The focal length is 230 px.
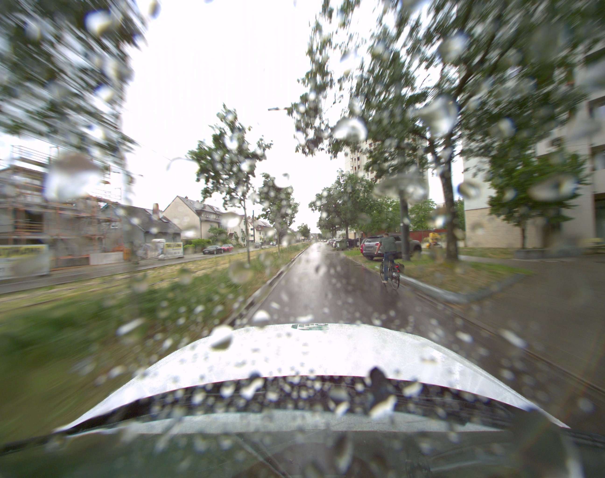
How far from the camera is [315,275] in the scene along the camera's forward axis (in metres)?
9.28

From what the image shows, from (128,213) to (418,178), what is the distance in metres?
38.8

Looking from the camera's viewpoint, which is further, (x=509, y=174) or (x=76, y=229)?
(x=76, y=229)

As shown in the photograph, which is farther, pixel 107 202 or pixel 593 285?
pixel 107 202

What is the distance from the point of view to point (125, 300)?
14.4ft

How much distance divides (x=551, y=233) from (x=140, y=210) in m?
48.9

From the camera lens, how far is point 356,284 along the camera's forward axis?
7.34m

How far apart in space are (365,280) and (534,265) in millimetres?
6318

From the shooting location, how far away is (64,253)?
22.6m

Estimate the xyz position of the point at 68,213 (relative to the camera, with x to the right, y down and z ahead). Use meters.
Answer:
(-21.81, -2.17, 20.73)

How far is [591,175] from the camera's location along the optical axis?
12925mm

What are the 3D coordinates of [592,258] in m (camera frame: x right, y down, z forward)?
(11.73, 0.84, 9.28)

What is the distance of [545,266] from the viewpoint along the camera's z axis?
8214 mm

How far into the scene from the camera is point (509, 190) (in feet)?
36.4

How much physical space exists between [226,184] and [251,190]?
3.68ft

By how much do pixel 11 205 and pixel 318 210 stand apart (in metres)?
27.8

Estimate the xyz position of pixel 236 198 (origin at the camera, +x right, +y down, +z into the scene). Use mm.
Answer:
(-2637, -1428, 8470)

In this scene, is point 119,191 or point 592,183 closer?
point 592,183

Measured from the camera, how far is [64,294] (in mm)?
8029

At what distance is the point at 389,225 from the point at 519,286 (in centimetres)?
2955

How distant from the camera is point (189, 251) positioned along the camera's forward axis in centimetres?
3573

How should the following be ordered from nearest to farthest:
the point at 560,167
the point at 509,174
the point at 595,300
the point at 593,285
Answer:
the point at 595,300 < the point at 593,285 < the point at 560,167 < the point at 509,174

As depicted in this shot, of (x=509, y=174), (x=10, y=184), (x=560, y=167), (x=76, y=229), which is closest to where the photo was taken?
(x=560, y=167)
